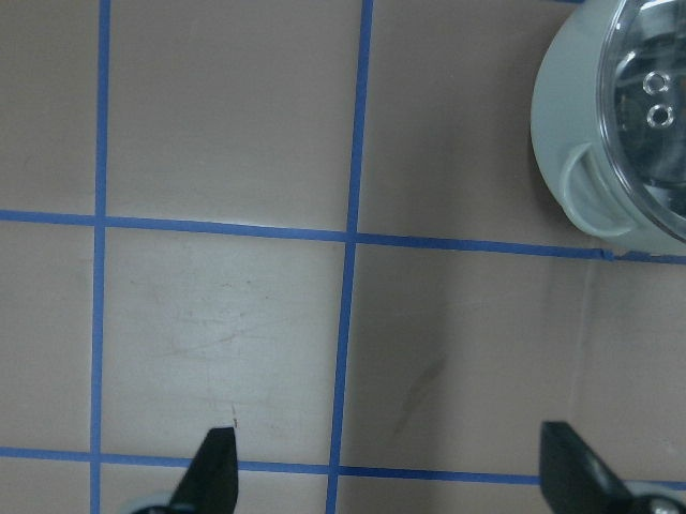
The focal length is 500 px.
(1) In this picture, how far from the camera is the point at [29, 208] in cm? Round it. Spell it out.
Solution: Forty-six centimetres.
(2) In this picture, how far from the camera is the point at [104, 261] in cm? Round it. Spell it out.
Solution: Forty-seven centimetres.
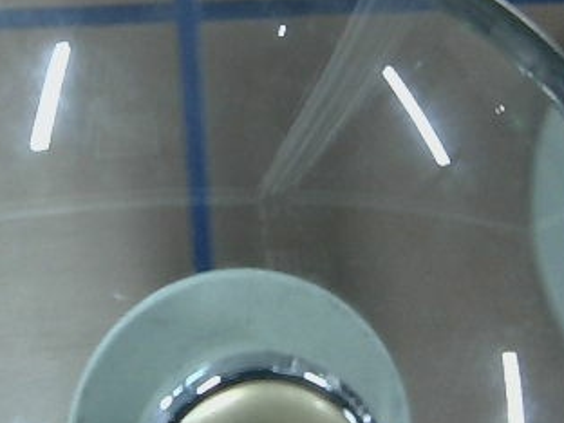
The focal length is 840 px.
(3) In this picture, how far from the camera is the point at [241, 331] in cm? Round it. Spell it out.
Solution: Eighteen centimetres.
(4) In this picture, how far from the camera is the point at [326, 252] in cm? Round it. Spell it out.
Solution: Forty-three centimetres.
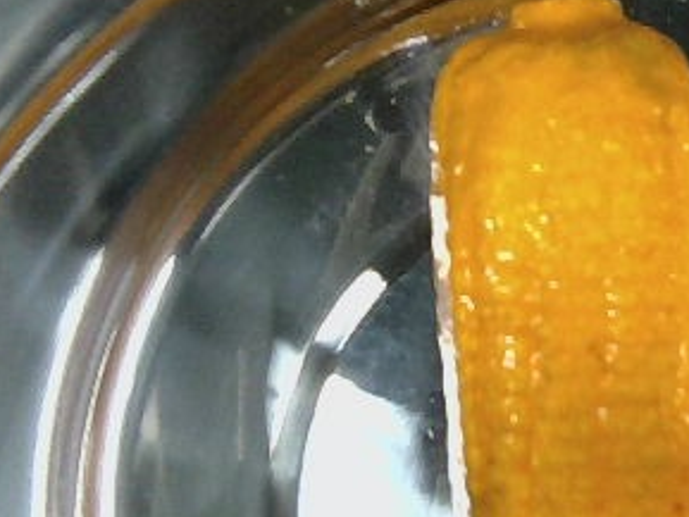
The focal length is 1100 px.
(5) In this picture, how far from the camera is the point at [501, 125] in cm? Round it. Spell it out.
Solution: Sixteen centimetres.
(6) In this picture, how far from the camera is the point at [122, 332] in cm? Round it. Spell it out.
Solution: Nineteen centimetres.
